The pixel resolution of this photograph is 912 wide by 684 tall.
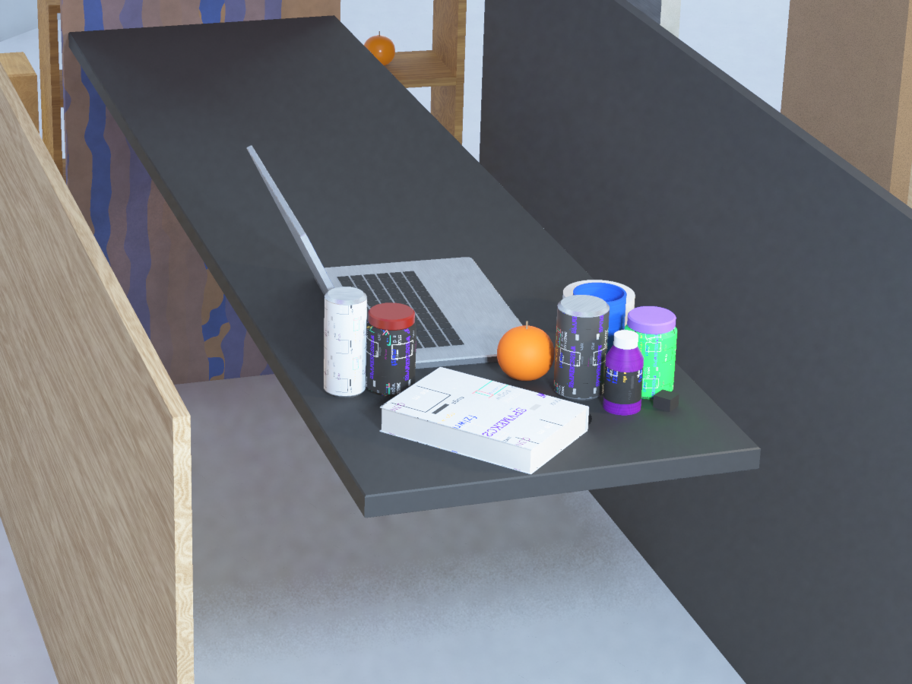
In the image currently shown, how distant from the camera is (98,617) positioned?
3492 mm

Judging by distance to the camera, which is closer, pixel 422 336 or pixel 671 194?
pixel 422 336

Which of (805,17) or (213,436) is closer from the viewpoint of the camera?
(213,436)

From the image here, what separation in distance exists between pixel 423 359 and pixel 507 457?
302mm

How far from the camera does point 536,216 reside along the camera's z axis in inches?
186.03

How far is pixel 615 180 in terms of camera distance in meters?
4.322

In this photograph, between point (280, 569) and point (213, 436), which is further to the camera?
point (213, 436)

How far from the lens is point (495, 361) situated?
3.321m

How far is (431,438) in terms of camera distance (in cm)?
308.6

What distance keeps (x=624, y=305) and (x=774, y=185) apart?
0.557 meters

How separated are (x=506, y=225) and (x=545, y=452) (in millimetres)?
799

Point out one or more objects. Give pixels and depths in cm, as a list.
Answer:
- book (485, 419): 308.3 cm
- can (581, 347): 318.8 cm

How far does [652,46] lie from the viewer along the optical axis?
13.480ft

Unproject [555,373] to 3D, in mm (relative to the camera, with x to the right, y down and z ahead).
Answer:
(126, 40, 3230)

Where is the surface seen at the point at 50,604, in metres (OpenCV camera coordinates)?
(-0.631, 0.409, 3.941)

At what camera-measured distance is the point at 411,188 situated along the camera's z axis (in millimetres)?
3924

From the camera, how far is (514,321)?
342.2 centimetres

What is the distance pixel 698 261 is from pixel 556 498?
72.4cm
